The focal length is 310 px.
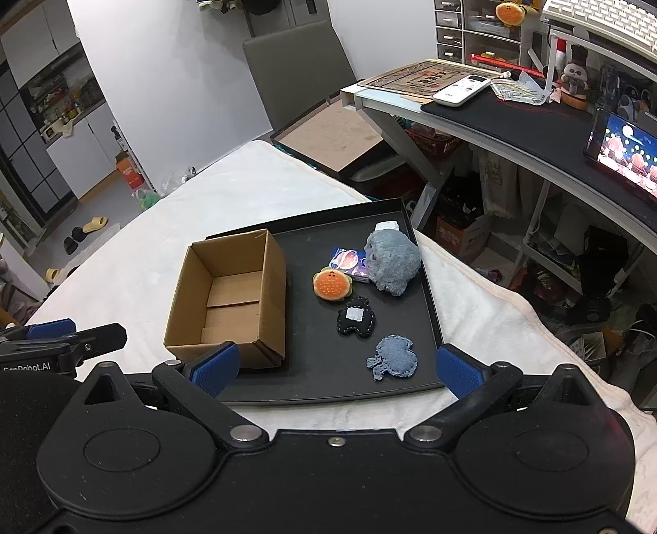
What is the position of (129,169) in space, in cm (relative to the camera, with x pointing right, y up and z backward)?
(-158.5, 77.7, -186.3)

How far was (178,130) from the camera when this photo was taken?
4.905 feet

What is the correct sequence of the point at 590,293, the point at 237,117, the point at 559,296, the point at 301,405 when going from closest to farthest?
1. the point at 301,405
2. the point at 590,293
3. the point at 559,296
4. the point at 237,117

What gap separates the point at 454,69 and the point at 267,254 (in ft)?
1.829

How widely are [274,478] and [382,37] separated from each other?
1154 mm

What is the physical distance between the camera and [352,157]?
2.512ft

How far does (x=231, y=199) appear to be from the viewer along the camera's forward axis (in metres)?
0.746

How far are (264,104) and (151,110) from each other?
96.8cm

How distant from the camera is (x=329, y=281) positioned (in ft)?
1.574

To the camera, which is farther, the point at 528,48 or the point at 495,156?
the point at 495,156

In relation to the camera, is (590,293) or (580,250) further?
(580,250)

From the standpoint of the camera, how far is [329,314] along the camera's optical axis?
0.485m

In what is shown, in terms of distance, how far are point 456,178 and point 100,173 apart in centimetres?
294.0

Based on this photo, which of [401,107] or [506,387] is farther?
[401,107]

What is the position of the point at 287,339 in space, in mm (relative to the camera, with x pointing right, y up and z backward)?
(-77, -109, -470)

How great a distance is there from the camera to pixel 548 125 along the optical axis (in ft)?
1.117

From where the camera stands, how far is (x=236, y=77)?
1520mm

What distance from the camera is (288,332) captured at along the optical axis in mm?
478

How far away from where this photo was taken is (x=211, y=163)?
1.745 metres

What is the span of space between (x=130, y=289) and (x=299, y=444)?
75.2cm

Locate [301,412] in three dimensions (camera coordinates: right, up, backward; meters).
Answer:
(-0.049, -0.200, -0.396)

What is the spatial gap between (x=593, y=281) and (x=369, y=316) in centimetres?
59.8

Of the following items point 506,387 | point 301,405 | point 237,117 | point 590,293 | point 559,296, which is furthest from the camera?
point 237,117
